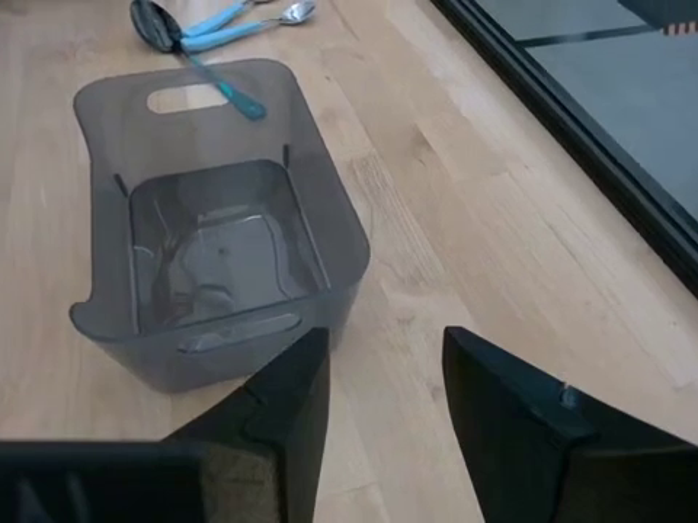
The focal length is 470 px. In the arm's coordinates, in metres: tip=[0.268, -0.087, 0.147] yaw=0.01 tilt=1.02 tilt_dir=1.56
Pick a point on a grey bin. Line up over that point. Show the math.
Grey bin: at (231, 247)
Going straight down, the gripper lands at: (351, 497)
Error right in the picture ≈ -0.080 m
Error up in the picture ≈ 0.156 m
Picture right, in the arm's axes = (cos(yaw), sin(yaw)) = (cos(0.01), sin(0.01)) = (1.000, 0.010)
Picture up, in the arm's axes = (-sin(yaw), cos(yaw)) = (-0.010, 1.000)
Move = error right · picture right + error up · picture up = -0.080 · (1.000, 0.010) + 0.156 · (-0.010, 1.000) = (-0.082, 0.155) m
Goal = tip + move = (0.268, -0.087) + (-0.082, 0.155) = (0.186, 0.068) m
Length of the move = √((-0.082)² + 0.155²) = 0.175 m
Lined up to begin with (within 0.02 m)? 0.175 ≥ 0.02, so no
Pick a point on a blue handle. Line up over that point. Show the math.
Blue handle: at (197, 44)
Going straight down, the gripper lands at: (351, 497)
Error right in the picture ≈ -0.148 m
Error up in the picture ≈ 0.398 m
Picture right, in the arm's axes = (cos(yaw), sin(yaw)) = (cos(0.01), sin(0.01)) = (1.000, 0.010)
Picture up, in the arm's axes = (-sin(yaw), cos(yaw)) = (-0.010, 1.000)
Move = error right · picture right + error up · picture up = -0.148 · (1.000, 0.010) + 0.398 · (-0.010, 1.000) = (-0.152, 0.397) m
Goal = tip + move = (0.268, -0.087) + (-0.152, 0.397) = (0.116, 0.310) m
Length of the move = √((-0.152)² + 0.397²) = 0.425 m
Lined up to begin with (within 0.02 m)? 0.425 ≥ 0.02, so no
